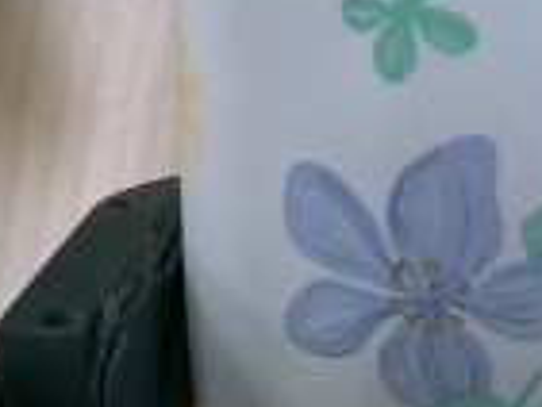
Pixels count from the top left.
Depth reading at pixel (x=440, y=220)? Report lengths in cm. Answer in a sentence.

From where the picture was taken, pixel (x=440, y=220) is about 6.2 centimeters away.

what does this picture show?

a close-up of a white object printed with blue and green flowers, with a dark gripper part beside it and a pale, wood-like surface behind.

Work out how far pixel (x=247, y=370) is from pixel (x=21, y=59). Report lengths in cm. Tell me briefly.

As the crow flies, pixel (x=247, y=370) to pixel (x=21, y=59) is 13.0 centimeters.

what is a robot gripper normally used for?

grabbing and holding things

Pixel (x=124, y=167) and the paper cup located at (x=447, y=243): which of them is farther from the lens? Answer in a sentence.

Between pixel (x=124, y=167) and the paper cup located at (x=447, y=243), the more distant from the lens is pixel (x=124, y=167).

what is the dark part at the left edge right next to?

it's right next to the white object with the printed pattern.

Given 2.9 centimeters, is pixel (x=540, y=232) nearer the camera than that?

No

